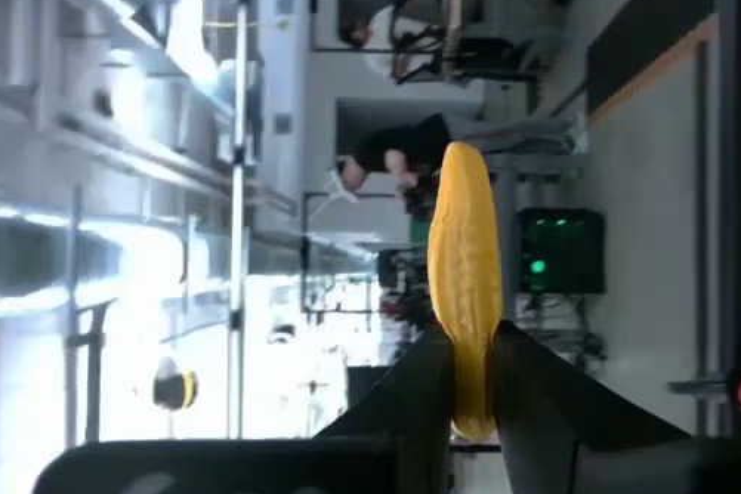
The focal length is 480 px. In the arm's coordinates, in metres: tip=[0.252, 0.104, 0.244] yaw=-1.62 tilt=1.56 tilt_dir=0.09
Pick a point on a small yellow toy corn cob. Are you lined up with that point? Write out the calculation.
Small yellow toy corn cob: at (462, 278)
Where the gripper would land if it went straight down: right of the picture
Error right in the picture: about 0.017 m (as if seen from straight overhead; perspective puts the point's pixel left of the landing spot)
Error up in the picture: about 0.000 m
Picture right, in the arm's axes = (cos(yaw), sin(yaw)) = (cos(-1.62), sin(-1.62)) = (-0.049, -0.999)
Picture up, in the arm's axes = (-sin(yaw), cos(yaw)) = (0.999, -0.049)
Move = error right * picture right + error up * picture up = 0.017 * (-0.049, -0.999) + 0.000 * (0.999, -0.049) = (-0.001, -0.017) m
Target = tip + move = (0.252, 0.104) + (-0.001, -0.017) = (0.251, 0.087) m
Length of the move = sqrt((-0.001)^2 + (-0.017)^2) = 0.017 m
Lined up (within 0.02 m)? 0.017 < 0.02, so yes
